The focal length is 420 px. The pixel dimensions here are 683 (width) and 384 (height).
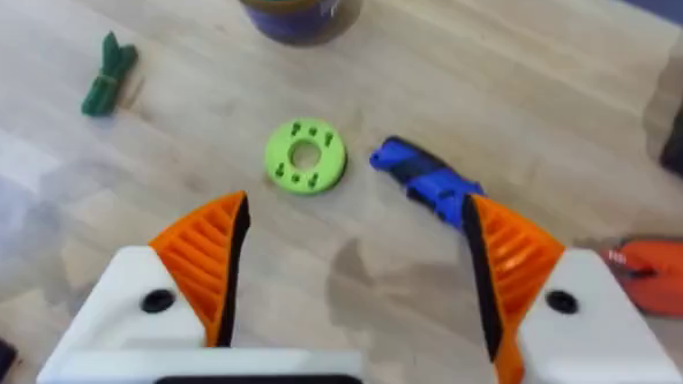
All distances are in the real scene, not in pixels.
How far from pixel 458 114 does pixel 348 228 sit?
0.183m

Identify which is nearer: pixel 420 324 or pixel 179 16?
pixel 420 324

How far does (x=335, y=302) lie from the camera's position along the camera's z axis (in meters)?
0.458

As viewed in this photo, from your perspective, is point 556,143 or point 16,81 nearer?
point 556,143

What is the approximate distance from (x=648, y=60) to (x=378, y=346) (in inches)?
17.82

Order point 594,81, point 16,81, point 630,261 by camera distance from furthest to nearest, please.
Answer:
point 16,81
point 594,81
point 630,261

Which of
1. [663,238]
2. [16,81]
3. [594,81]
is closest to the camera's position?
[663,238]

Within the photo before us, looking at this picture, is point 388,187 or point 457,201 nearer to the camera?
point 457,201

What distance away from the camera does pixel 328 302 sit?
459 mm

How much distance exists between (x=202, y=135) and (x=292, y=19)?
0.171 m

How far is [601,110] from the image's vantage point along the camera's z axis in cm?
47.3

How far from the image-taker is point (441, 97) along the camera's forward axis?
49.0 centimetres

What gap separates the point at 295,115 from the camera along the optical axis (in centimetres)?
49.9

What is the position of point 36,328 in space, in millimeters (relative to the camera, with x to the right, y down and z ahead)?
(-336, 150, 478)

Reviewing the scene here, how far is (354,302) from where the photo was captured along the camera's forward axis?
457 mm

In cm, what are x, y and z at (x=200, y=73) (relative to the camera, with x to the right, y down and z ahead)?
(-17.1, -14.5, 51.7)

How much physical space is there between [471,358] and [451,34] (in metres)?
0.371

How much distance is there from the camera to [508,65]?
0.491 m

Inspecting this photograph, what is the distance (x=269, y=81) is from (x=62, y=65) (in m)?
0.260

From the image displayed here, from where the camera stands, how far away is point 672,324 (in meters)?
0.428

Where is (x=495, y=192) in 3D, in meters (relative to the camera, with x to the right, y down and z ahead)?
(0.172, 0.000, 0.466)

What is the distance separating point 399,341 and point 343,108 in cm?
26.8

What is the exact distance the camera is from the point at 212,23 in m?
0.528
